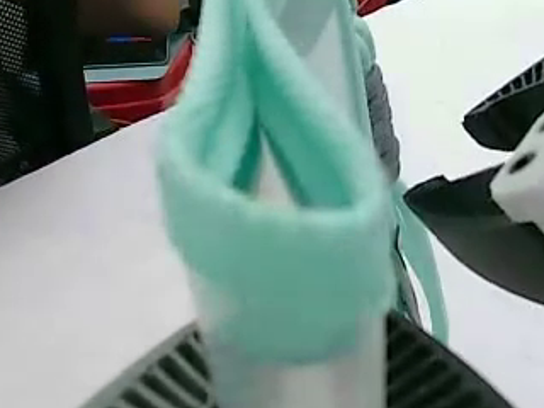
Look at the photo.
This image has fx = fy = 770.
What's the distance from my viewpoint to the point at (454, 284)? Answer: 35.8 centimeters
What's the distance from my viewpoint to the point at (75, 317)? Answer: 36.7 centimeters
What's the distance from my viewpoint to the point at (140, 218)? Answer: 41.8 centimeters
What's the distance from my viewpoint to the point at (249, 216)? Answer: 8.5 centimeters
What's the distance from my viewpoint to the point at (400, 345)? Answer: 11.2 centimeters
